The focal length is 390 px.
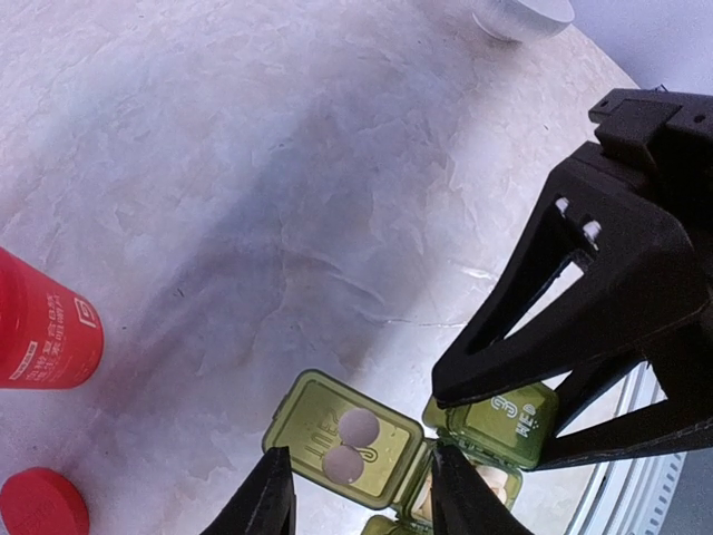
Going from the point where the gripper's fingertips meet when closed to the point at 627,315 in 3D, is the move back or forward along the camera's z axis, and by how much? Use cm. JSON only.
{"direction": "back", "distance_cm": 2.9}

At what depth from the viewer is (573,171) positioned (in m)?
0.10

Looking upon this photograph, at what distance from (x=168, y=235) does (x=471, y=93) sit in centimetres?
25.6

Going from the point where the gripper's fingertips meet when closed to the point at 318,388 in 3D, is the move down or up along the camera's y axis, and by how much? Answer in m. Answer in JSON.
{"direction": "up", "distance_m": 0.018}

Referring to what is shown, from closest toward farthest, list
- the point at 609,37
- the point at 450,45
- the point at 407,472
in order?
the point at 407,472 < the point at 450,45 < the point at 609,37

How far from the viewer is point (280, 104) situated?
245mm

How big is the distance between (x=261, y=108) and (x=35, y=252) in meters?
0.17

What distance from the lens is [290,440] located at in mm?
98

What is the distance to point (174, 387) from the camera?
18.1cm

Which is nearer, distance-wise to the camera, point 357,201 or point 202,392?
point 202,392

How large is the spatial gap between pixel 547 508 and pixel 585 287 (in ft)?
0.74

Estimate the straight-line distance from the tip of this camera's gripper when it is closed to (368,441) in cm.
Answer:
0.8

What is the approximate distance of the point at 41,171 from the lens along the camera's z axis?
0.19 metres

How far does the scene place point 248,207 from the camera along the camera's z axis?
219mm

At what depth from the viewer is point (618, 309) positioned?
66 mm

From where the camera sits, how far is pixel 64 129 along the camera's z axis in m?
0.20

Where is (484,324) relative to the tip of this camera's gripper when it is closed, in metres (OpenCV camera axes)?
(0.035, -0.034, 0.014)

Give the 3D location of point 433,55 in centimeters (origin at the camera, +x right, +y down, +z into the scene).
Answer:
(6.5, -18.2, 30.0)

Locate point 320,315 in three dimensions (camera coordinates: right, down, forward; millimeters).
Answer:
(-20, 26, 212)

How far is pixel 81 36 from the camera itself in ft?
0.72

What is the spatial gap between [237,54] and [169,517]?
0.980 feet

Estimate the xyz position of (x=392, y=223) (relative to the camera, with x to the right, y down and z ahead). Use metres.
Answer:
(0.021, -0.027, 0.240)

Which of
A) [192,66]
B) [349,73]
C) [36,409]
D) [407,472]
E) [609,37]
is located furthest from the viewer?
[609,37]

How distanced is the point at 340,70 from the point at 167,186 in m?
0.15

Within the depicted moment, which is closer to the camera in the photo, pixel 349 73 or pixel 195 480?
pixel 195 480

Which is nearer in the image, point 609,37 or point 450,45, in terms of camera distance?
point 450,45

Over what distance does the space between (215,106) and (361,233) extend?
128 millimetres
